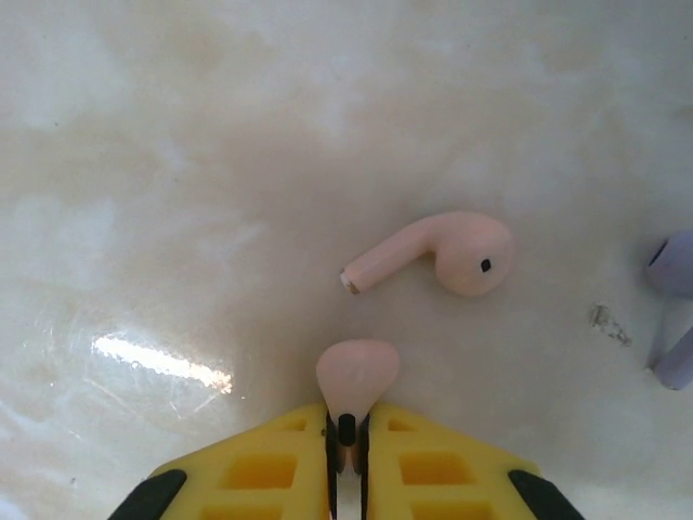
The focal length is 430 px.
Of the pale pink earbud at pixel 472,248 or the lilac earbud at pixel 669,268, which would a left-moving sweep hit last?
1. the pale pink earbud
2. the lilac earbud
1. the pale pink earbud

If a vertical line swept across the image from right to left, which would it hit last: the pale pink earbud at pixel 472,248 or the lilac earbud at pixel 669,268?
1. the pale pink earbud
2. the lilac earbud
1. the pale pink earbud

